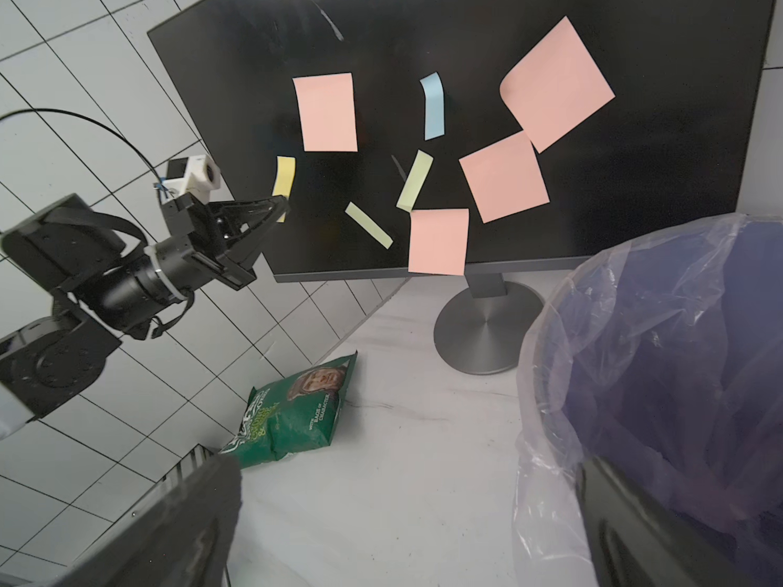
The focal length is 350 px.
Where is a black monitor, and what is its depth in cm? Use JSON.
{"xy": [465, 11], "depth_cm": 31.9}
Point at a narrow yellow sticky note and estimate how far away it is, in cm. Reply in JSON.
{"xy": [283, 176], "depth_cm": 50.7}
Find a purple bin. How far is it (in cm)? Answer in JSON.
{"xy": [739, 339], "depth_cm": 28.8}
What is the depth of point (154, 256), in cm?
32.1
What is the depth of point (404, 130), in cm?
40.4
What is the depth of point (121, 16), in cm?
47.8
